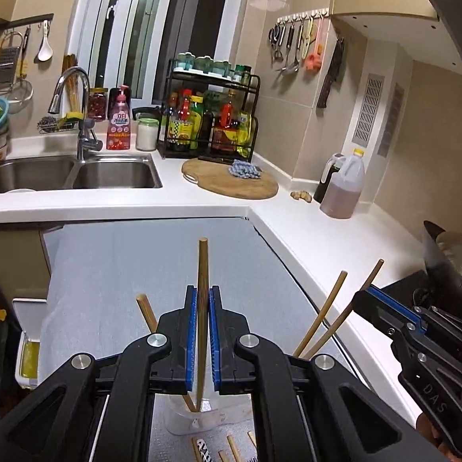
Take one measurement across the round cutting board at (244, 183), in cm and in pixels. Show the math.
Real size ~ 33.5 cm
Edges: (182, 172), (278, 189)
Size in the image = sqrt((278 - 182)**2 + (189 - 172)**2) = 97 px
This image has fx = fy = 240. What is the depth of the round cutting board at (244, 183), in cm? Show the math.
Depth = focal length * real size / size in the image = 240 * 33.5 / 97 = 82.9 cm
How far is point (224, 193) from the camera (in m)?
0.725
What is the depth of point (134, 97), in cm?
100.2
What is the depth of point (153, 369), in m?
0.067
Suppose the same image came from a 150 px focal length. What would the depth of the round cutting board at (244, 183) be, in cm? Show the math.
Depth = focal length * real size / size in the image = 150 * 33.5 / 97 = 51.8 cm
